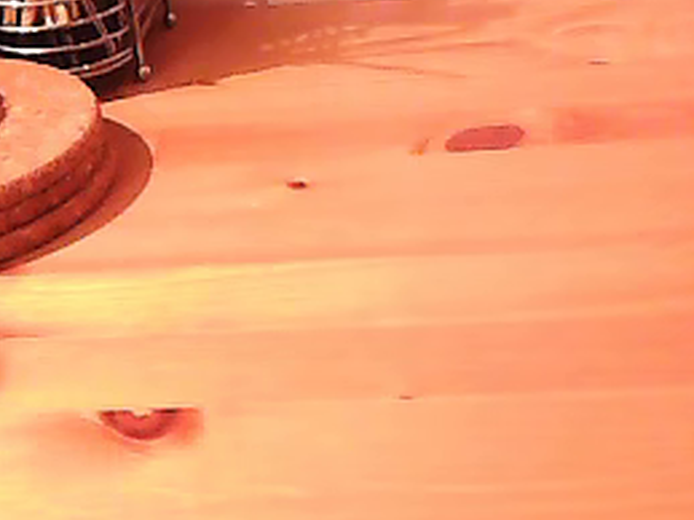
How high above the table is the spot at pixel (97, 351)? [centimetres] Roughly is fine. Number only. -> 0
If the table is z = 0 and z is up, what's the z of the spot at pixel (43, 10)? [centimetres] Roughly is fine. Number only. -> 4
